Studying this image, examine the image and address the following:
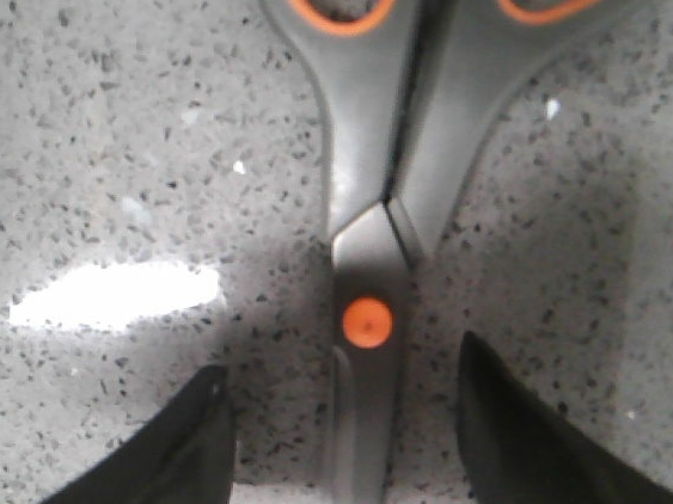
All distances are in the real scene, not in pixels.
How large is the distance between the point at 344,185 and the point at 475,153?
0.03 meters

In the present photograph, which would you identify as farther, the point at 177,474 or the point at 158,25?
the point at 158,25

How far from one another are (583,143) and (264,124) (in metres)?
0.06

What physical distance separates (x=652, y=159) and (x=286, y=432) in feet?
0.31

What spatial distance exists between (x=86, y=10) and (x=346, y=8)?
0.05 meters

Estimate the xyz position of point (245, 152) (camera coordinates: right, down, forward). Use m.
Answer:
(-0.019, -0.020, 0.120)

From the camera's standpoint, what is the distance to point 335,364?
12.4 centimetres

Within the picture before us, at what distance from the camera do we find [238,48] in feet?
0.38

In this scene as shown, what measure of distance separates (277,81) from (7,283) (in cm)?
7.1

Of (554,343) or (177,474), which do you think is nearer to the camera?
(177,474)

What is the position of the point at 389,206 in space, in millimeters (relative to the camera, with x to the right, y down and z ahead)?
(10, -9, 115)

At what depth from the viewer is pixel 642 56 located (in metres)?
0.12

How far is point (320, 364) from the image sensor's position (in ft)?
0.42

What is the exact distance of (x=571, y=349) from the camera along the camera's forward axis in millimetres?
125

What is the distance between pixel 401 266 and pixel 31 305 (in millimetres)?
78

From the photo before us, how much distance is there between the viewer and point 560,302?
0.12 metres

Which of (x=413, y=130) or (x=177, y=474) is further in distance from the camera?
(x=413, y=130)

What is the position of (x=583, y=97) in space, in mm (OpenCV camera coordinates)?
(49, -31, 117)

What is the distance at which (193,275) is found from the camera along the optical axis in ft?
0.41

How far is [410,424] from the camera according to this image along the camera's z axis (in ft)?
0.42

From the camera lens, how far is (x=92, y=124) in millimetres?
120
